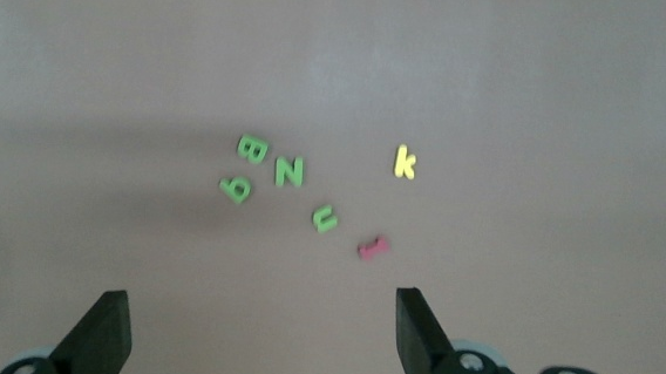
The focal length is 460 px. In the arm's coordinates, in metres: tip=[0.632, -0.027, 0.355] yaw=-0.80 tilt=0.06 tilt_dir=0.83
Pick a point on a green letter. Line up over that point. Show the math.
Green letter: pixel (284, 170)
Going straight down, the gripper lands at: (282, 167)
Offset right in the image ~ 0.002 m
Offset up in the image ~ -0.004 m
Image right, in the arm's axes = (cos(yaw), sin(yaw)) = (cos(-0.80), sin(-0.80)) = (0.697, -0.717)
Image up, in the arm's axes = (-sin(yaw), cos(yaw)) = (0.717, 0.697)
Move = offset right * image right + offset up * image up = 0.002 * (0.697, -0.717) + (-0.004) * (0.717, 0.697) = (-0.001, -0.004) m
Goal = tip + move = (0.632, -0.027) + (-0.001, -0.004) = (0.631, -0.031) m
Distance to move = sqrt((-0.001)**2 + (-0.004)**2) = 0.004 m
Lined up already (within 0.02 m)? 0.004 < 0.02, so yes
